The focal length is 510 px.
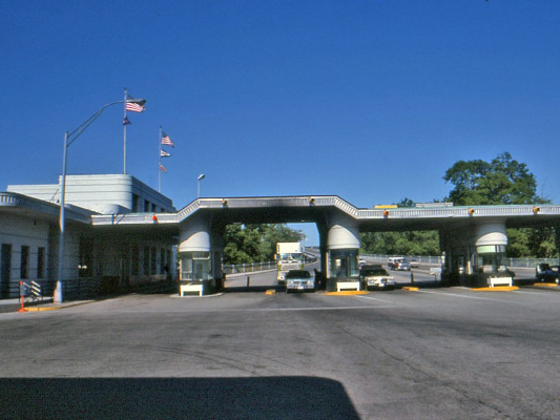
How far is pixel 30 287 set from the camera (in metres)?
27.5

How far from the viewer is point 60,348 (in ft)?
38.1

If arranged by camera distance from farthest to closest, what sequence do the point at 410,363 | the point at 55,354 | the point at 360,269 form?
the point at 360,269, the point at 55,354, the point at 410,363

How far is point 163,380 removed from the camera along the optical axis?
7772 mm

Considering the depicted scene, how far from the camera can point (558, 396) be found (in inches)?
244

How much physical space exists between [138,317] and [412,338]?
38.3ft

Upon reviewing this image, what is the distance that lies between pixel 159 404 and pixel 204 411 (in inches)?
27.5

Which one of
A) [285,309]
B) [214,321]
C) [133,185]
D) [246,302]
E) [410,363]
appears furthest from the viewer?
[133,185]

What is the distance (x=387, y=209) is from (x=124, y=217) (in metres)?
17.6

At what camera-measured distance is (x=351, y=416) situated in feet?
18.7

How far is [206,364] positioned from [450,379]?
4.14m

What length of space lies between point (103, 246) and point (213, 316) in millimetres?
25482

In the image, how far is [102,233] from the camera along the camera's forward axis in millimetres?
40570

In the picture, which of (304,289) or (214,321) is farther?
(304,289)

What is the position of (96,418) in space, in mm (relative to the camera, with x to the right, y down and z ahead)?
(-2118, 2405, 5898)

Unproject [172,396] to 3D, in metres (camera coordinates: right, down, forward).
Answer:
(-1.42, 2.48, 6.78)

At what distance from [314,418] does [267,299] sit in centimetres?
2351

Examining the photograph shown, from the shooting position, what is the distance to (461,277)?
38.2 meters

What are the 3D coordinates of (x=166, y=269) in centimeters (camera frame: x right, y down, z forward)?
(-1305, 684, 5870)

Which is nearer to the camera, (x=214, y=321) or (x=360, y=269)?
(x=214, y=321)

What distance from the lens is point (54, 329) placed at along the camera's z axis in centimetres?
1588

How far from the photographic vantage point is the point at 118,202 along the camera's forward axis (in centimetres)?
4725
